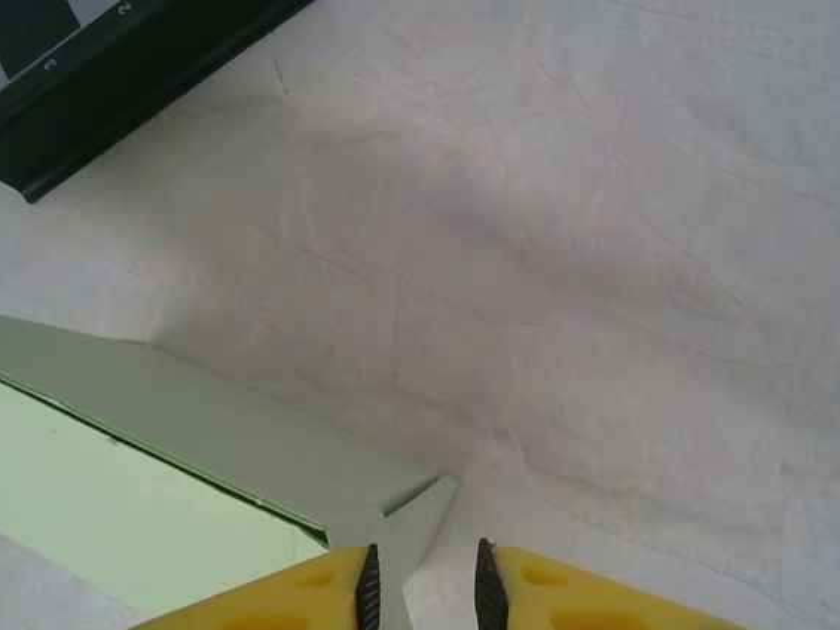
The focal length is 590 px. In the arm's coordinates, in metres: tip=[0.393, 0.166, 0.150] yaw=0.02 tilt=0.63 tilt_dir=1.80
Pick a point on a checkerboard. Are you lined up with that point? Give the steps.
Checkerboard: at (0, 37)
Spot straight below the gripper: (479, 502)
Offset right in the image ≈ -0.199 m
Offset up in the image ≈ 0.199 m
Image right, in the arm's axes = (cos(yaw), sin(yaw)) = (cos(0.02), sin(0.02)) = (1.000, 0.020)
Image up, in the arm's axes = (-sin(yaw), cos(yaw)) = (-0.020, 1.000)
Move = offset right · image right + offset up · image up = -0.199 · (1.000, 0.020) + 0.199 · (-0.020, 1.000) = (-0.203, 0.195) m
Goal = tip + move = (0.393, 0.166) + (-0.203, 0.195) = (0.190, 0.361) m
Distance to move = √((-0.203)² + 0.195²) = 0.281 m
Lined up (within 0.02 m)? 0.281 ≥ 0.02, so no
